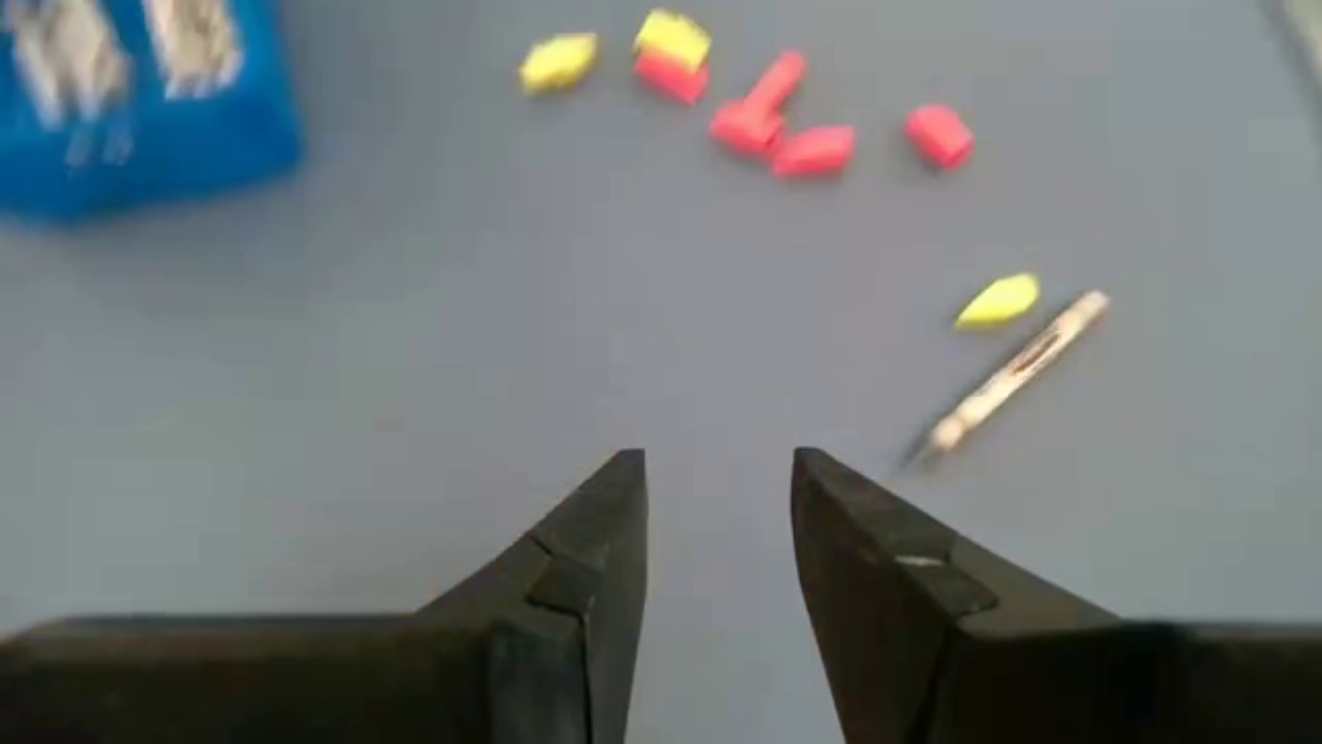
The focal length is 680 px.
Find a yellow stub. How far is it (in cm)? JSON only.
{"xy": [558, 63], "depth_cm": 23.7}
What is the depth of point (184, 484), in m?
0.20
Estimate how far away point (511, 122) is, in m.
0.24
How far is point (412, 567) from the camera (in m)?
0.20
